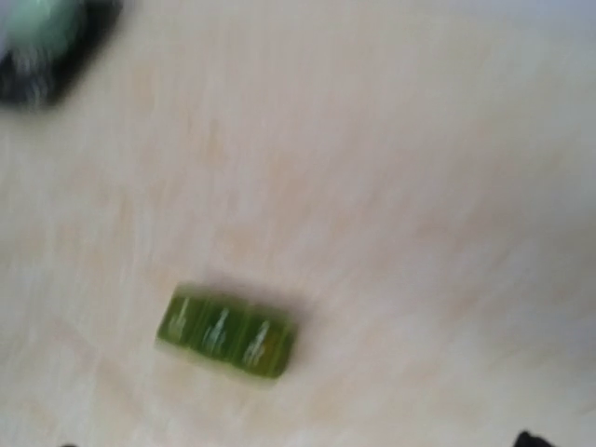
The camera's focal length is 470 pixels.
**Roughly how far is point x=172, y=279 from point x=98, y=203 in the actual scene? Measure in inches. Leave out the unit.**
4.9

**From this vantage point, how far off is point x=98, y=203? Measure in inches. Leave out the unit.**
16.4

**Which is nearer in depth, point x=462, y=277 or point x=256, y=101?**
point x=462, y=277

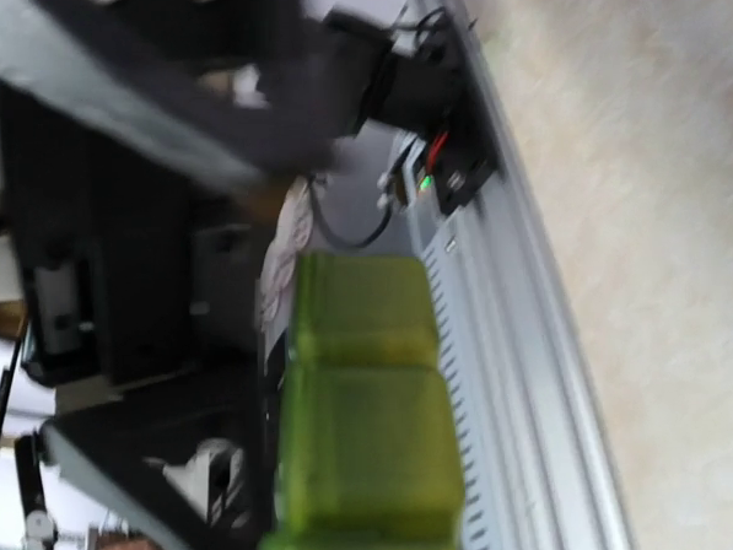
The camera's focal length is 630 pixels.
**Roughly how far is point x=378, y=134 from point x=522, y=122 in the actual scene? Measure in inches. Leave out the unit.**
10.0

**From this vantage point, how far off is point x=434, y=168? Measure in inches. Leave out the unit.**
19.6

**Which is nearer in depth, point x=720, y=26 or point x=259, y=424?**
point x=259, y=424

